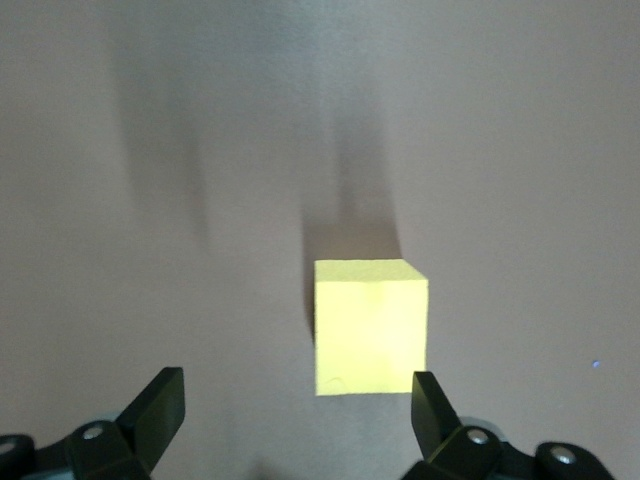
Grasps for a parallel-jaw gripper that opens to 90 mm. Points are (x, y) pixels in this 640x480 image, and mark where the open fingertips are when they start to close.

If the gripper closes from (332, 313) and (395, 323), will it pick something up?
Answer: No

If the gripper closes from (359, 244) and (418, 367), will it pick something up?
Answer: Yes

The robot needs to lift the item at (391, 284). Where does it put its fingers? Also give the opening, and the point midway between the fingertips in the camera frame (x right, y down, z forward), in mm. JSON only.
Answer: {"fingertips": [[298, 320], [428, 318]], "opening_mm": 80, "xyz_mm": [25, 46, 238]}

